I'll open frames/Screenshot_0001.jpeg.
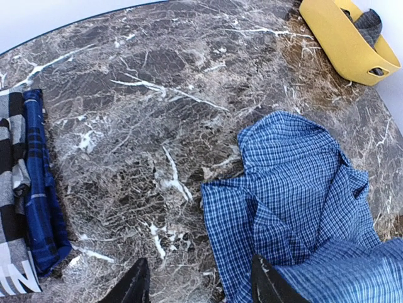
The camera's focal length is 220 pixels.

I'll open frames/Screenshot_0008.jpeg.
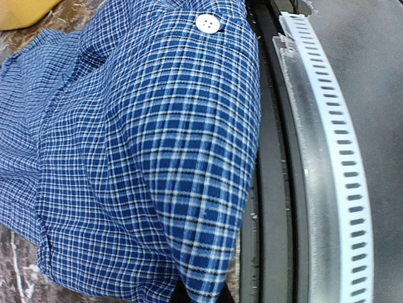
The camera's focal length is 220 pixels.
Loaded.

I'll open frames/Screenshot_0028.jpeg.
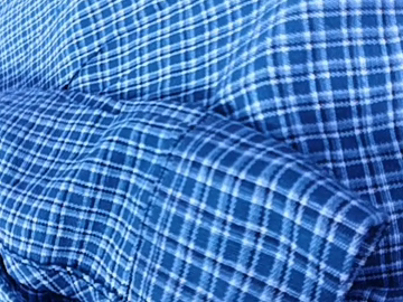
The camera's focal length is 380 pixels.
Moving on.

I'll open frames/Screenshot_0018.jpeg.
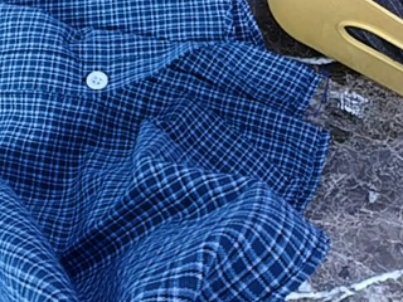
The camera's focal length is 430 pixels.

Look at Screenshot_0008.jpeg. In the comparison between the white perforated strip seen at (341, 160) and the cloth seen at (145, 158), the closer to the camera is the cloth.
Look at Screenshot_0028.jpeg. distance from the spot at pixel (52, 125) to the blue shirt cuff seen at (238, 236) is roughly eight centimetres
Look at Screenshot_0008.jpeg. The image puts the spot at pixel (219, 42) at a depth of ten centimetres.
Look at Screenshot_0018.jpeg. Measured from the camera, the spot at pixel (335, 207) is twenty-eight centimetres away.
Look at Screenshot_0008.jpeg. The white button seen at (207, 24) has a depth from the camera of ten centimetres.
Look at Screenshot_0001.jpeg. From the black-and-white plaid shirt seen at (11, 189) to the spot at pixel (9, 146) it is five centimetres.
